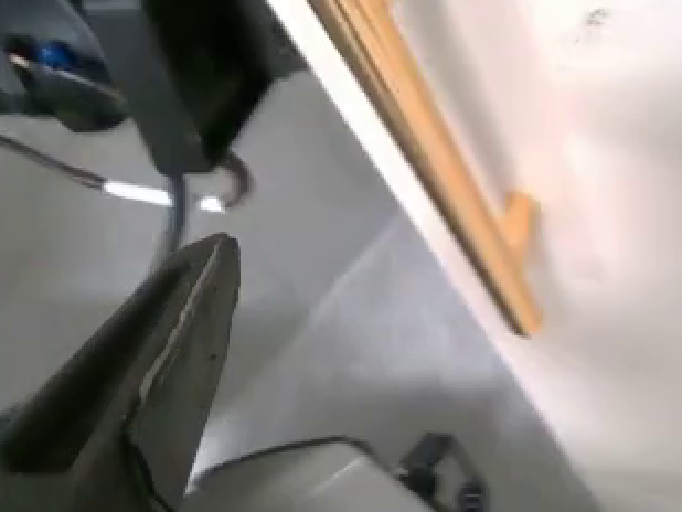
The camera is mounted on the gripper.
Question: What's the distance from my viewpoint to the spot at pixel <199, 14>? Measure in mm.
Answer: 228 millimetres.

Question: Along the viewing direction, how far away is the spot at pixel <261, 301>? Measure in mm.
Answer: 915 millimetres.

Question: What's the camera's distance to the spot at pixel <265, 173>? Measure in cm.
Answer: 82.4 centimetres.

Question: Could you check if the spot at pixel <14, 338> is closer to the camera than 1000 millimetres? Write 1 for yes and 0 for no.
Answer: 1

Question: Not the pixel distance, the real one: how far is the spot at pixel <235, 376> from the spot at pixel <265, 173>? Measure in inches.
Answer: 11.2 inches.

